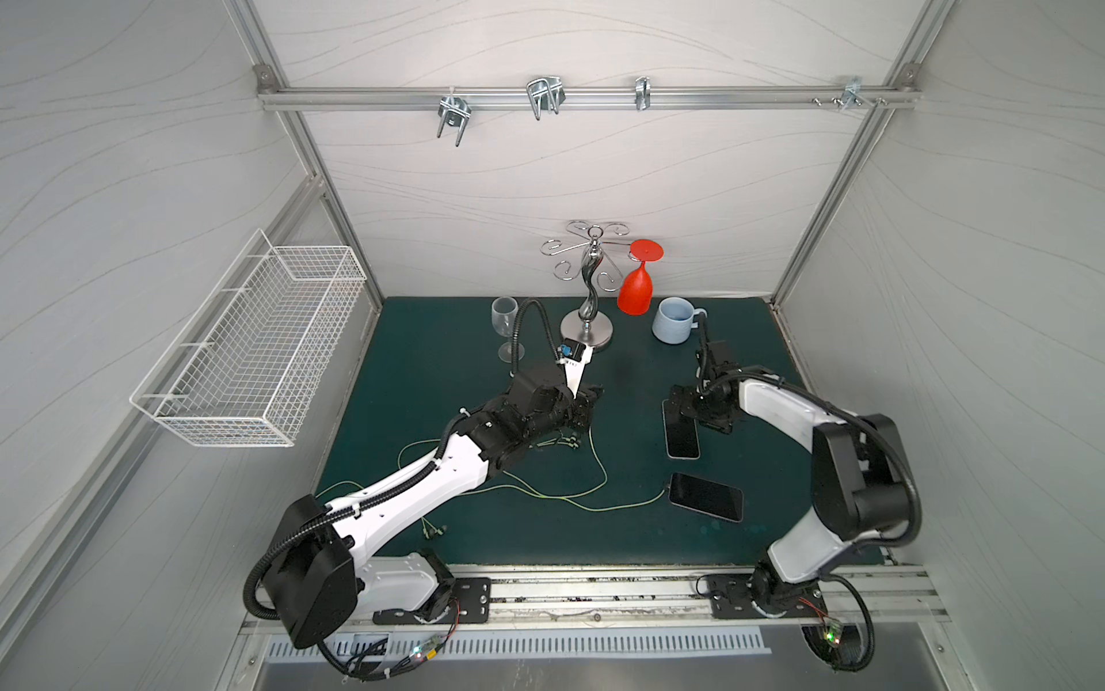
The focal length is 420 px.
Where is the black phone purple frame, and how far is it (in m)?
(691, 493), 1.062 m
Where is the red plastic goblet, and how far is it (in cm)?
(636, 287), 99.1 cm
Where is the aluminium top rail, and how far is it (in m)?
(274, 98), 0.789 m
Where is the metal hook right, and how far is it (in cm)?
(852, 91), 78.0 cm
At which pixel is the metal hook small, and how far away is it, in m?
(642, 98), 0.796 m
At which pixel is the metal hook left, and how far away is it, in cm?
(454, 111), 81.8 cm
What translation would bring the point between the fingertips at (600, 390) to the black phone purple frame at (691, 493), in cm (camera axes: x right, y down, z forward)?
25.5, 29.4, 29.1
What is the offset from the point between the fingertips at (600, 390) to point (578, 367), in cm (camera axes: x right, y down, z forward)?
-4.3, -4.9, -9.0
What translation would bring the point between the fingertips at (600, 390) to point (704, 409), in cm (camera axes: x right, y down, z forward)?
20.6, 4.3, 4.8
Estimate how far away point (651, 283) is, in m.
1.01
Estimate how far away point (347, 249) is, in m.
0.77
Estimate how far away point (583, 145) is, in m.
0.92
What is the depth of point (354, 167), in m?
0.95
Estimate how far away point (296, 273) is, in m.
0.82
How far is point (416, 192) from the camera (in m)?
1.00
